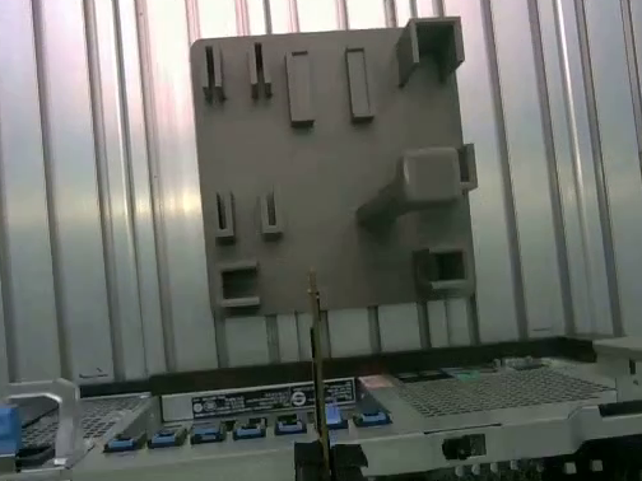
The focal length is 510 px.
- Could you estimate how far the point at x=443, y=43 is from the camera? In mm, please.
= 398
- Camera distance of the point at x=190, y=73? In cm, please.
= 40.1
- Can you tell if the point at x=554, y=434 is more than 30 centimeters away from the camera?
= nope
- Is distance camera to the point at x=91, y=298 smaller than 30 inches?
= yep
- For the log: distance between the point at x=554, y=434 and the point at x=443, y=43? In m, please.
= 0.293
